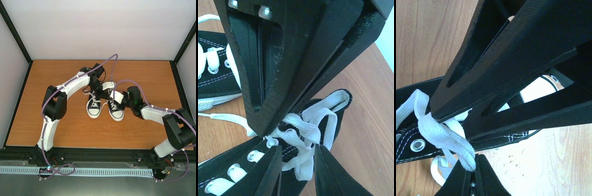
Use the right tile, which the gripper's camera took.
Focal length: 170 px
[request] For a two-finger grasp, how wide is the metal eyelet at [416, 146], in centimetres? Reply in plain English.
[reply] The width of the metal eyelet at [416, 146] is 1.1 centimetres.
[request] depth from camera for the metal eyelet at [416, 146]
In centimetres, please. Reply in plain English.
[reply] The metal eyelet at [416, 146] has a depth from the camera of 12.8 centimetres.
